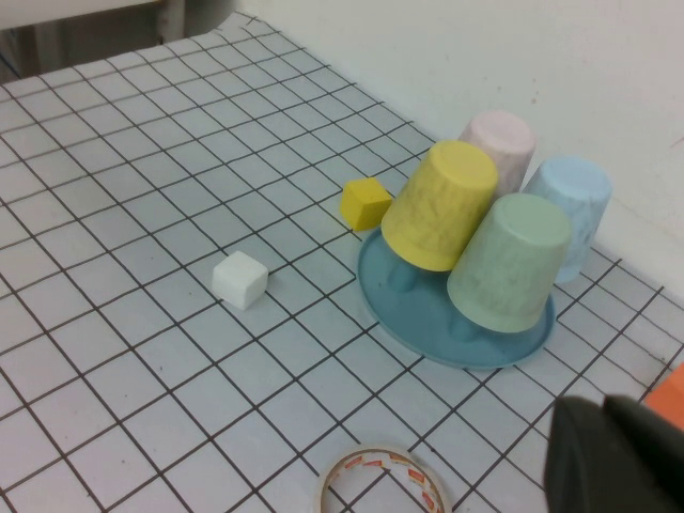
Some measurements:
What is the depth value of point (x=668, y=326)? Tell me briefly.
=> About 60.9 centimetres.
Tell me the distance from the camera to point (x=597, y=128). Tell me briefly.
=> Approximately 63.1 centimetres.
What's nearer the camera in this picture, point (x=630, y=412) or point (x=76, y=269)? Tell me briefly.
=> Point (x=630, y=412) is closest.
Say the depth of point (x=573, y=58). Tell me briefly.
=> About 62.0 centimetres from the camera.
What's the spatial distance between point (x=597, y=128) and point (x=40, y=351)? Tell me briefly.
=> Looks like 53.1 centimetres.
Say the depth of point (x=40, y=351). Tell me briefly.
=> About 46.5 centimetres from the camera.
Depth reading at point (x=363, y=477)? Tell me briefly.
=> About 44.5 centimetres from the camera.
need distance point (x=76, y=269) to point (x=363, y=477)
Tell me briefly.
=> Around 27.8 centimetres.
